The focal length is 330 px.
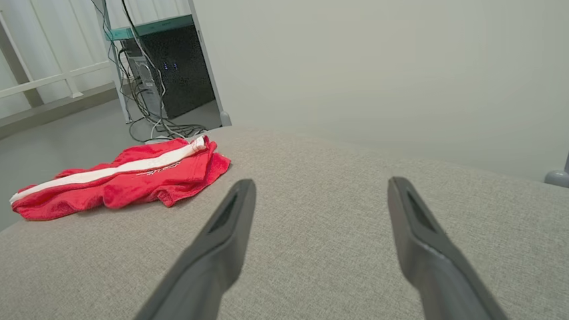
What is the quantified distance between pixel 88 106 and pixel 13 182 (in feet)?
2.763

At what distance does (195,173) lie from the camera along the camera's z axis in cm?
44.2

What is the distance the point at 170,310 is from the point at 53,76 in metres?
2.577

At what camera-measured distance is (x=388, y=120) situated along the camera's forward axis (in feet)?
2.400

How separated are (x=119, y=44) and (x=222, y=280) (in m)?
1.623

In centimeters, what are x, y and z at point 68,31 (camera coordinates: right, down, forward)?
(-134.7, -80.4, 209.9)

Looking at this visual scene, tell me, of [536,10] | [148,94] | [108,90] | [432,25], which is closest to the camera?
[536,10]

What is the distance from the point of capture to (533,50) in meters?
0.486

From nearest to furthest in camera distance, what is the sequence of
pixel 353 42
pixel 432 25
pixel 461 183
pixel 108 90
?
pixel 461 183 < pixel 432 25 < pixel 353 42 < pixel 108 90

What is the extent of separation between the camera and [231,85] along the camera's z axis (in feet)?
3.458

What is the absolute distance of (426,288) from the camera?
7.6cm

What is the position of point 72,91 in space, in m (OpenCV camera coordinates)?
(-1.351, -0.442, 2.190)

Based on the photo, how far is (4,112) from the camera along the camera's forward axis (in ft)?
6.830

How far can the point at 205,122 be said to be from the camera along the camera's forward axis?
1892 millimetres

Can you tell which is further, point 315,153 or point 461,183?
point 315,153

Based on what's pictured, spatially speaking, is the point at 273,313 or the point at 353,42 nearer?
the point at 273,313

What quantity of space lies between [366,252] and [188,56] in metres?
1.637

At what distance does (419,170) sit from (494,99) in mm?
293

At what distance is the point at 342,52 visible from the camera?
0.730 metres

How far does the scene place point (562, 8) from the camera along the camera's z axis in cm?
43.6

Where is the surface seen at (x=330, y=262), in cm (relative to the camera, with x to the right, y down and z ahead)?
(4.0, 8.7, 28.6)

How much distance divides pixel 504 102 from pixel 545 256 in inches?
15.71
